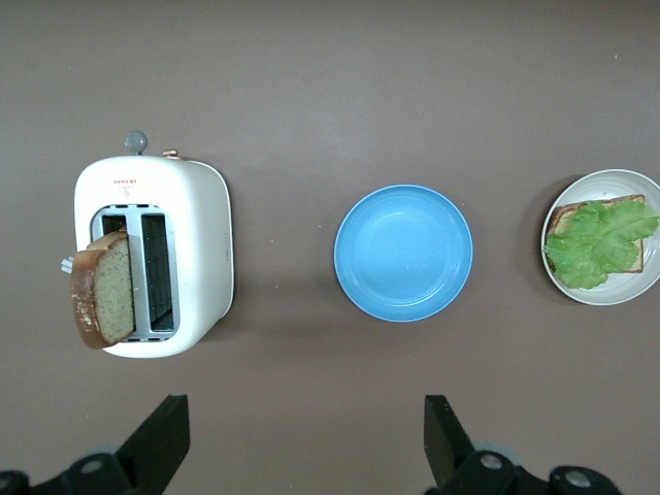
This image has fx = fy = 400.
Operator: the depth at point column 184, row 260 in centimetres?
Robot: Approximately 42.5 cm
Operator: Distance of the blue plate at column 404, row 254 from the lens in centimetres?
Robot: Approximately 58.7 cm
Operator: Work out how far the beige plate at column 618, row 294 is from the camera's viewpoint. Report lengths in centimetres.
Robot: Approximately 59.4 cm
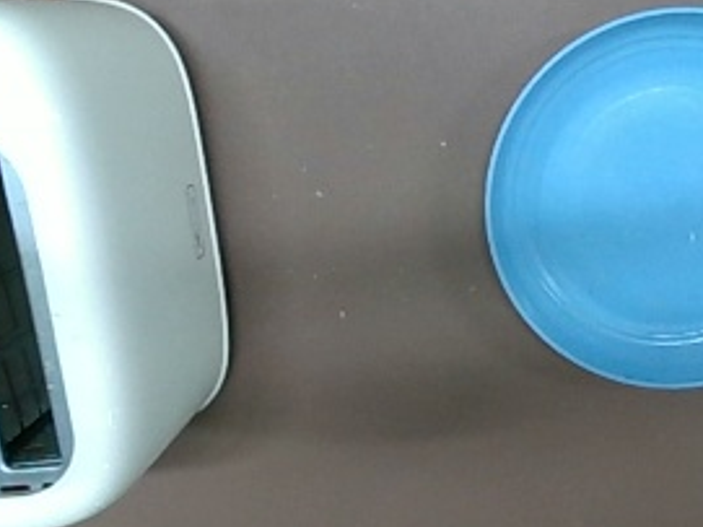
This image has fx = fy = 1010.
Operator: the depth at point column 341, row 320 in centimetres?
Robot: Approximately 56.8 cm
Operator: Distance of the blue plate at column 680, row 196 from the lens in centimetres?
Robot: Approximately 51.8 cm
Operator: Work out how far the white toaster at column 120, row 234 is from the camera's viewpoint. Report lengths in centimetres.
Robot: Approximately 42.8 cm
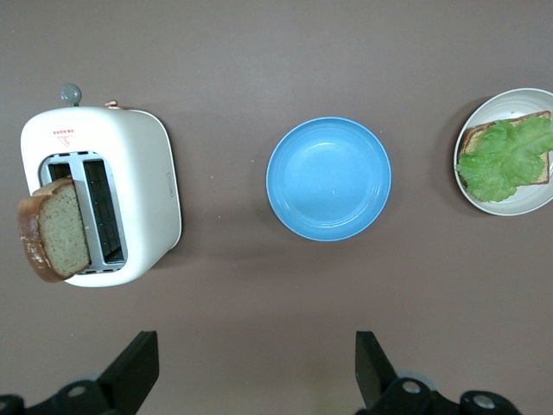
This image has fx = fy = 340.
Operator: the depth at point column 461, row 157 in centimetres?
Robot: Approximately 52.4 cm
Operator: Distance of point column 470, row 340 from the lens in centimetres?
Robot: Approximately 62.3 cm
Operator: Work out how far the toaster at column 99, row 207 is from the camera's viewpoint. Report lengths in centimetres.
Robot: Approximately 41.9 cm
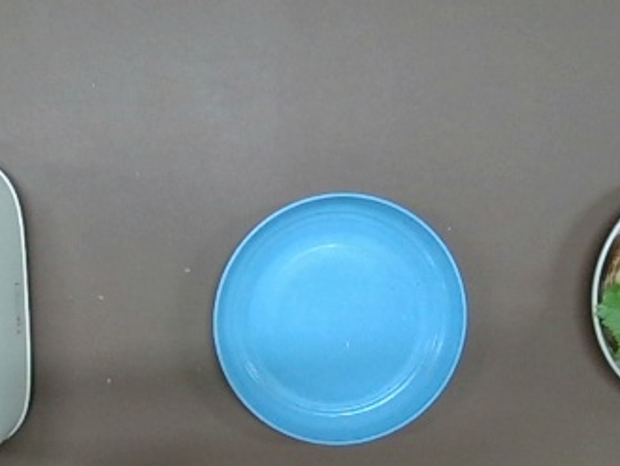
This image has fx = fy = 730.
Operator: the depth at point column 426, row 33 in centimetres?
Robot: Approximately 60.0 cm
Operator: Distance of point column 6, row 246 from the lens in centimetres?
Robot: Approximately 50.1 cm
Operator: Work out how far point column 183, row 342 is from the camera's viewpoint. Report lengths in centimetres.
Robot: Approximately 58.0 cm
